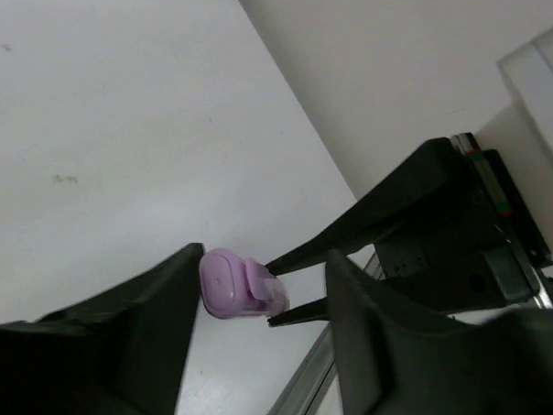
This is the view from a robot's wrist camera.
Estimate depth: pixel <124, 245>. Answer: 42.2 centimetres.
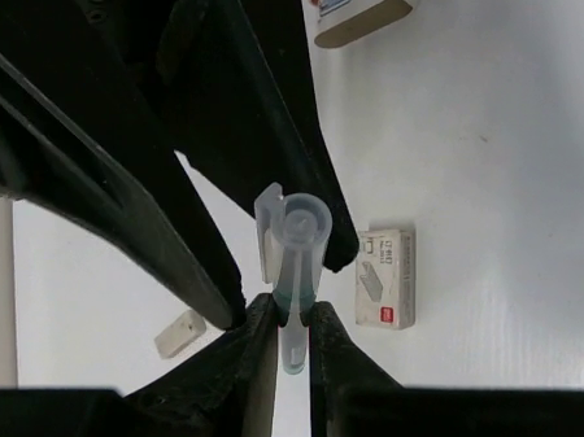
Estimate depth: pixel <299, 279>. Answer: 11.5 centimetres.
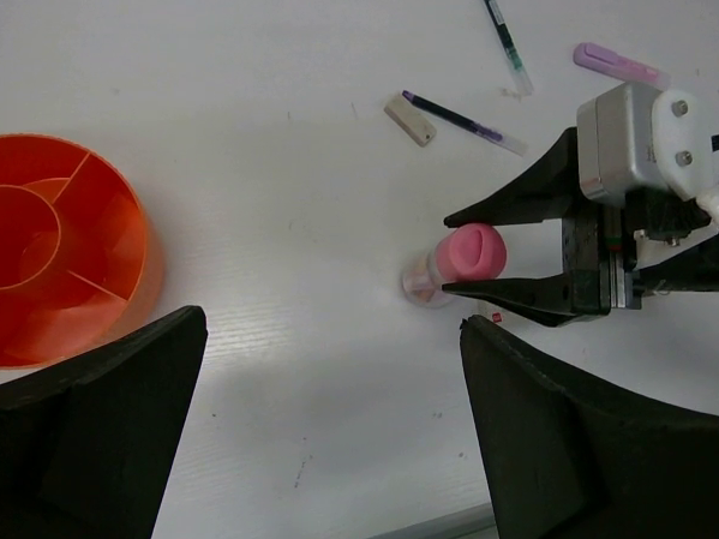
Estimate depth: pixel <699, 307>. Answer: 50.5 centimetres.
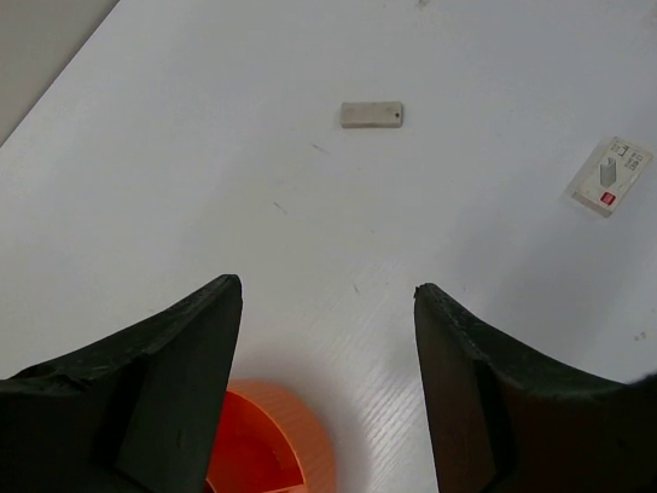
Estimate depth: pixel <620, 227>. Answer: 35.0 centimetres.
